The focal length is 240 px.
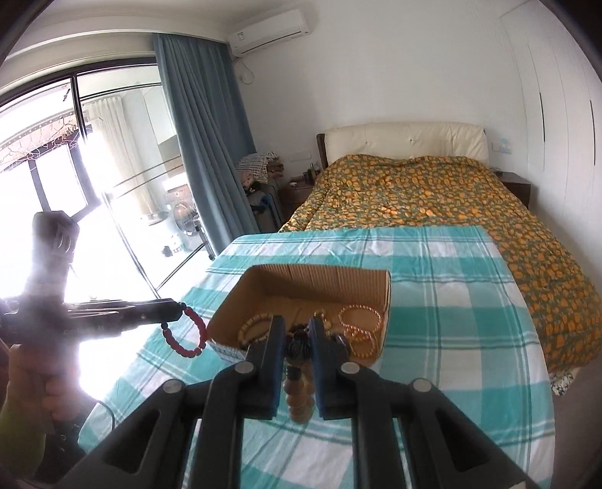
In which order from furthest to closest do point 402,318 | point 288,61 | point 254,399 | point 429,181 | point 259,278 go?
point 288,61, point 429,181, point 259,278, point 402,318, point 254,399

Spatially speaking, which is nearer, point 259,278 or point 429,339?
point 429,339

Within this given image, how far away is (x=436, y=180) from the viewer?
1.676 meters

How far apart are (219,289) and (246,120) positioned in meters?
2.461

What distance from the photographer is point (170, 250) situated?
9.323ft

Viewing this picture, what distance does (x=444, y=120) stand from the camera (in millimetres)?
1790

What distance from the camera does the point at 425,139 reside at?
1.818m

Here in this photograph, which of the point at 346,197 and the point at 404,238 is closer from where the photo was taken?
the point at 404,238

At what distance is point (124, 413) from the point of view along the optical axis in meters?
0.285

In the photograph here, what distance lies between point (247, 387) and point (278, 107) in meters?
2.731

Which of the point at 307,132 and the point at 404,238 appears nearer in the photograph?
the point at 404,238

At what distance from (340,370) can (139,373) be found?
552mm

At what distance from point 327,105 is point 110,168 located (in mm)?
2736

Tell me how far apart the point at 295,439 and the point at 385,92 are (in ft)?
8.378

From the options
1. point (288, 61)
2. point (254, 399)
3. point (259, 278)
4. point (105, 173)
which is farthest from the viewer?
point (105, 173)

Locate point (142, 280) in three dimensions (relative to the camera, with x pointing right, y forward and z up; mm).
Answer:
(-1240, 1522, -265)

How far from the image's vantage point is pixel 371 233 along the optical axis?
0.697 m

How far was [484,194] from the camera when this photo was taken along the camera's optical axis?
4.473 ft

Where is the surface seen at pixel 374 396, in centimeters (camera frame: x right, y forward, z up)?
(2.5, 6.3, -5.0)

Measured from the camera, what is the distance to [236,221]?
6.633 feet

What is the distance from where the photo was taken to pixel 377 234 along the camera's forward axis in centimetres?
67.6

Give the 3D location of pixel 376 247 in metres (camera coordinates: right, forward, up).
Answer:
(0.206, 0.620, -0.007)

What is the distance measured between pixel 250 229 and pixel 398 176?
4.633 ft
